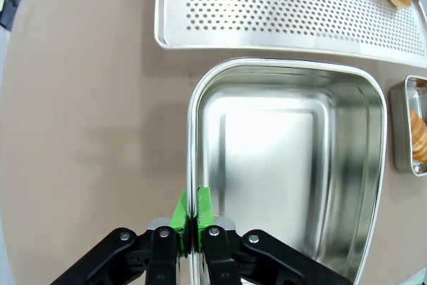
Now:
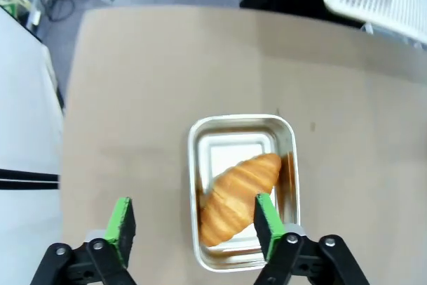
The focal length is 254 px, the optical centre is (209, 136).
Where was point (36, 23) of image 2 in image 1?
[0, 9]
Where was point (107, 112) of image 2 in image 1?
[33, 87]
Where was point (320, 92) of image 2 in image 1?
[238, 54]
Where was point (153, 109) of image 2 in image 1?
[70, 81]
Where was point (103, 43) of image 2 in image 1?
[32, 24]
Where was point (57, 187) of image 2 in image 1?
hidden
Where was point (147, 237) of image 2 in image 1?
[69, 203]
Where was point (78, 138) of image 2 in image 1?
[10, 113]
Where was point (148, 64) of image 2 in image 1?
[68, 38]
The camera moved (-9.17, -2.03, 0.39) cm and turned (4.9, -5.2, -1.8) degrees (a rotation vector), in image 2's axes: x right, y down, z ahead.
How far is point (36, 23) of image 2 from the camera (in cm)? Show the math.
Same point in image 1: (0, 9)
Lens distortion: too large to triangulate
Depth by eye ~ 120.4 cm
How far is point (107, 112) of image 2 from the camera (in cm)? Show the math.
Same point in image 1: (33, 87)
Lens distortion: too large to triangulate
Depth by eye ~ 34.5 cm
